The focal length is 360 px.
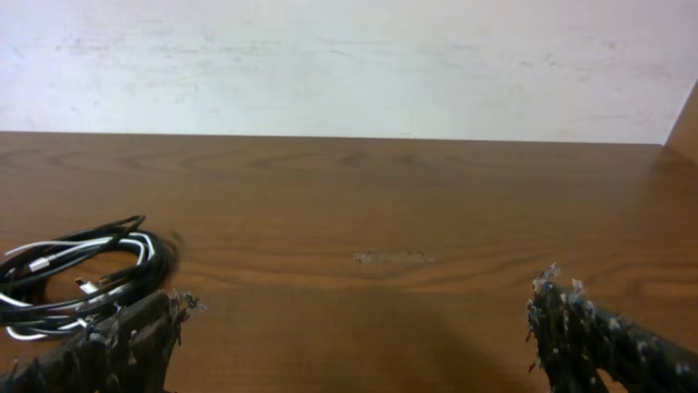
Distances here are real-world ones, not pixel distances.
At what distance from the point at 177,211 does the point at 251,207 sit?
0.281 feet

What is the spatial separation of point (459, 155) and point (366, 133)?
15.9 centimetres

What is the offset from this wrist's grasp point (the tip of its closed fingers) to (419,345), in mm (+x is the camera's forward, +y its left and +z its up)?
(177, -57, -81)

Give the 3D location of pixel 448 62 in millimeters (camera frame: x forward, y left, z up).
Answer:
(548, -160, 205)

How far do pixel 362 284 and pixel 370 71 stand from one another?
1.184ft

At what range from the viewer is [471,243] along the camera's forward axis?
37.6 cm

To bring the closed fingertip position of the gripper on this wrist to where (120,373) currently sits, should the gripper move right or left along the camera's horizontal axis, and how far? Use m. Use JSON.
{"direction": "left", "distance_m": 0.045}

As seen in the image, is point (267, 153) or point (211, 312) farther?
point (267, 153)

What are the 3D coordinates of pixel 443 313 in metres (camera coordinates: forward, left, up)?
(0.298, -0.082, -0.100)

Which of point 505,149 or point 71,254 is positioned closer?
point 71,254

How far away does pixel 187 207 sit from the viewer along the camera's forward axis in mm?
422

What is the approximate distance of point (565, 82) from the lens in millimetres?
561

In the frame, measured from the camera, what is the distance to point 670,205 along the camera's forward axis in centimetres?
44.9

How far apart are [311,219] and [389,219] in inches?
3.57

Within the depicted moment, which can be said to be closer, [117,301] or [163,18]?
[117,301]

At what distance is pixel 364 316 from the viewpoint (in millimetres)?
295

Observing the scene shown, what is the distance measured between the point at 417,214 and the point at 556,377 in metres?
0.341

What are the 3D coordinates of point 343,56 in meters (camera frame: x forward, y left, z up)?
(0.545, 0.004, 0.213)

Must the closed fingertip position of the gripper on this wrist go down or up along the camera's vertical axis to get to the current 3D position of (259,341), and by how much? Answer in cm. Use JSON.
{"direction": "down", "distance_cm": 7.8}

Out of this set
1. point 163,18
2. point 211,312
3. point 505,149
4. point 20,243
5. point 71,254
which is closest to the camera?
point 211,312

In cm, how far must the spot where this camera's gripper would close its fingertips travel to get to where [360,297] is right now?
22.3

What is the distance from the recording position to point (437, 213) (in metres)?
0.424

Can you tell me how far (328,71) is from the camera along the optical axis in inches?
21.93

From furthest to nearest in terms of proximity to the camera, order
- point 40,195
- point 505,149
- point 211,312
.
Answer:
1. point 505,149
2. point 40,195
3. point 211,312

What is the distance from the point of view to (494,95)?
574 millimetres

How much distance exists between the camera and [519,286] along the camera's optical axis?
326mm

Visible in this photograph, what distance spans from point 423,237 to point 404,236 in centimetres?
2.1
